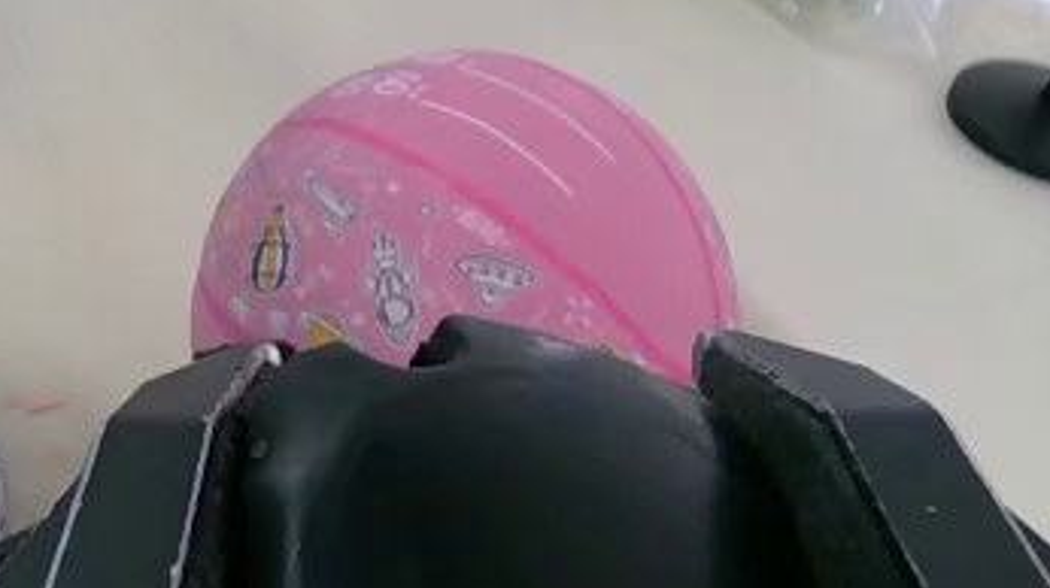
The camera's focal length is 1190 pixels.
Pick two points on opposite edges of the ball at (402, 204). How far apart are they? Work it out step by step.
True size ~ 15.1 cm
Endpoints: (227, 193), (718, 224)
Size in pixels = sqrt((718 - 227)**2 + (224 - 193)**2) = 492 px
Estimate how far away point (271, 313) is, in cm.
33.8
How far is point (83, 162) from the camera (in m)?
0.562
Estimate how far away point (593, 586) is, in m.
0.069
